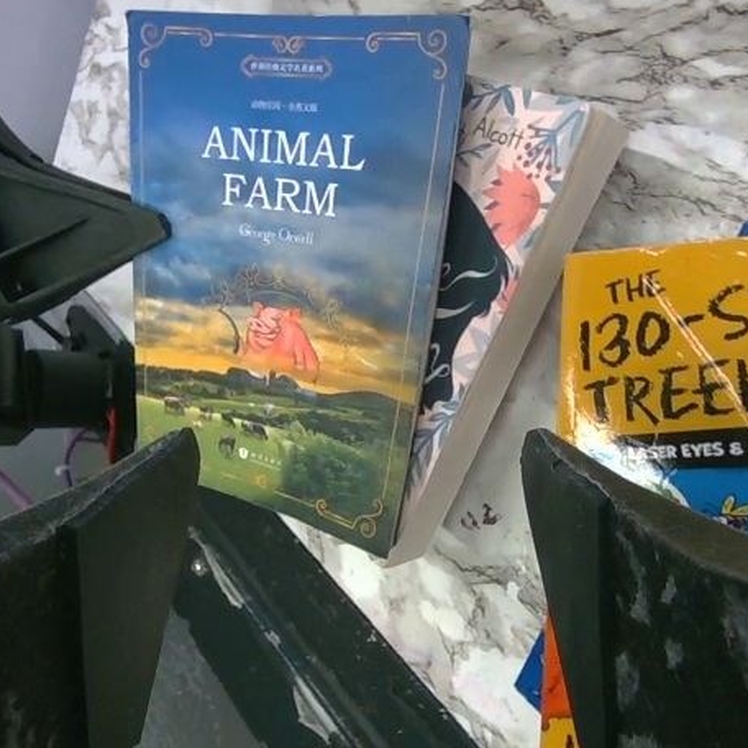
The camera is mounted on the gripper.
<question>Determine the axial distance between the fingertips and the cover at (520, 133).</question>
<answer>13.5 centimeters</answer>
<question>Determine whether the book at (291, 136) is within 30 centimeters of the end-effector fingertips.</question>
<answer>yes</answer>
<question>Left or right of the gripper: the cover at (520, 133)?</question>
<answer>right</answer>
